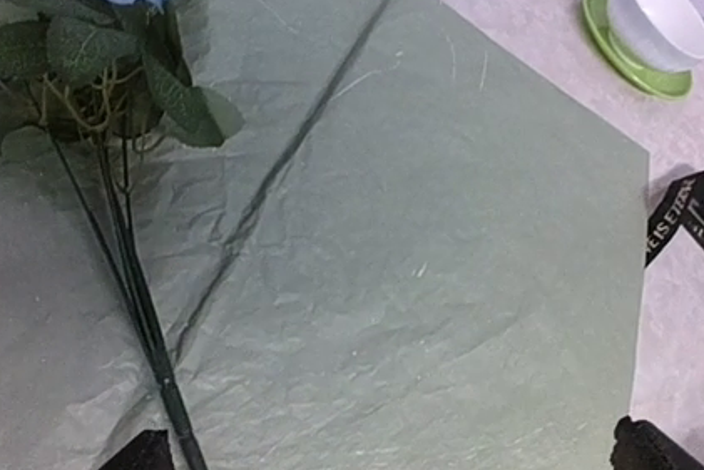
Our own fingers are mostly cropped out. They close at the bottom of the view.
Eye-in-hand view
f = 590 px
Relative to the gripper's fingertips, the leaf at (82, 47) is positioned 4.6 inches left, 1.6 inches up and 5.6 inches forward.
